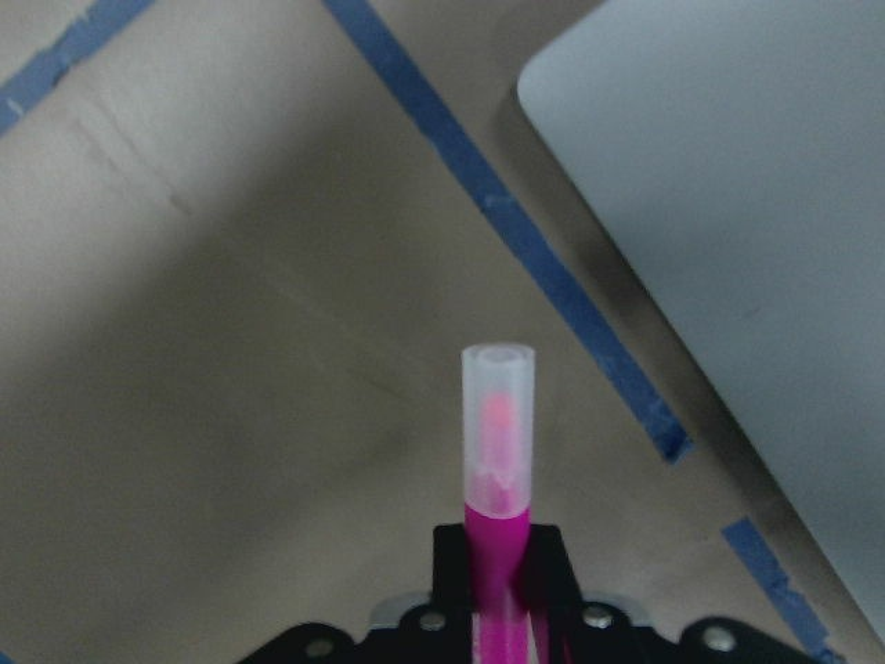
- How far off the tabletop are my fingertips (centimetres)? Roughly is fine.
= 5
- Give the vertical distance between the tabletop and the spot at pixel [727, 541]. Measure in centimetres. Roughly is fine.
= 0
